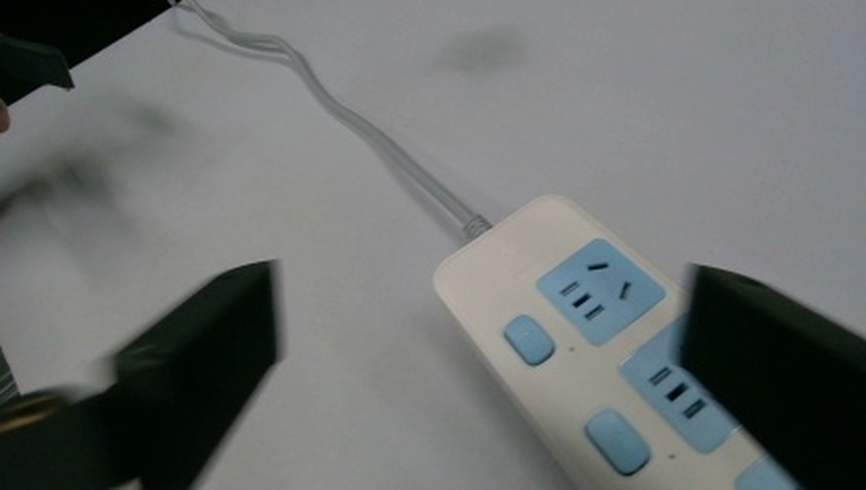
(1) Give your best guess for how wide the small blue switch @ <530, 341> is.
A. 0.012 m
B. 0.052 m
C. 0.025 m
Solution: A. 0.012 m
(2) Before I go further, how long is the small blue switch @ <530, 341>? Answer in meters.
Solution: 0.017 m
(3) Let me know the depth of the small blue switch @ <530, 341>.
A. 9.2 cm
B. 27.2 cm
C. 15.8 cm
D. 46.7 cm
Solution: C. 15.8 cm
